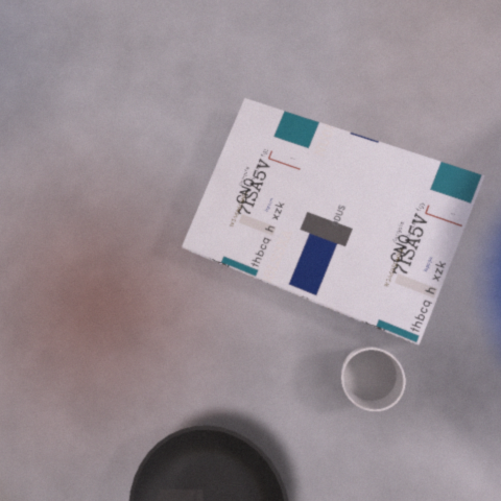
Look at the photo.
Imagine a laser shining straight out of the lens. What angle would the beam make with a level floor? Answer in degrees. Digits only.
78
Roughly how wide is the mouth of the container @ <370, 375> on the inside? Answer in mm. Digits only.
39
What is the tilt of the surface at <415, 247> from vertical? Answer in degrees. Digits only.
90
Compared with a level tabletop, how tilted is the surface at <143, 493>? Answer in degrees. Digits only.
56
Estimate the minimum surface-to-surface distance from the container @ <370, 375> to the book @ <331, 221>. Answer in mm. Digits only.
12
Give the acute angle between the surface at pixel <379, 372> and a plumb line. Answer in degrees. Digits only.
90
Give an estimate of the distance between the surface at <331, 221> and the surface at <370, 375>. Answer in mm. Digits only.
116
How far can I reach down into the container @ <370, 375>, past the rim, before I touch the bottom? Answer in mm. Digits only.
31
